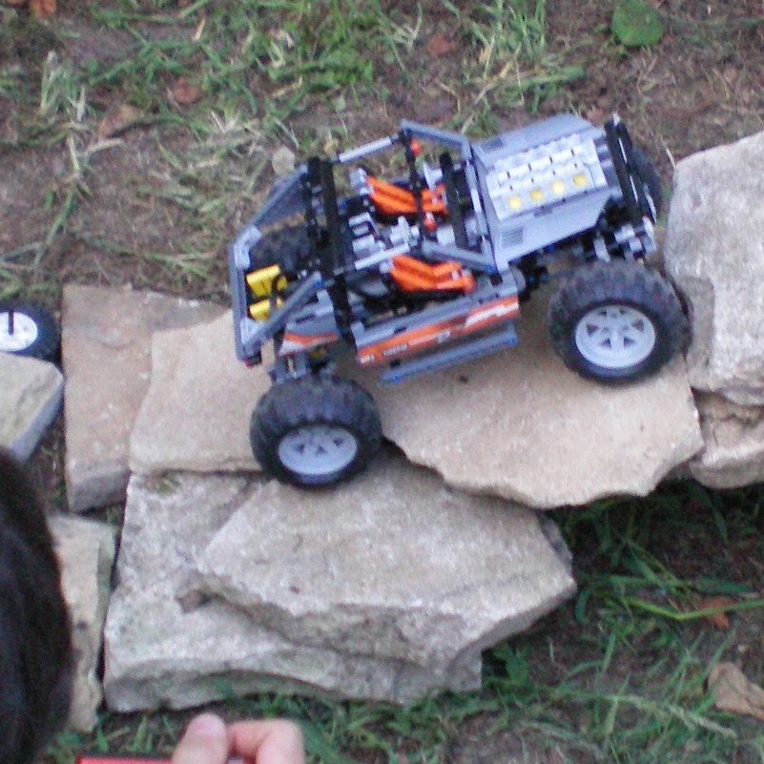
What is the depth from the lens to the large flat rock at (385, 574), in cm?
155.4
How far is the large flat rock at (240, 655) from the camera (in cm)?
159.8
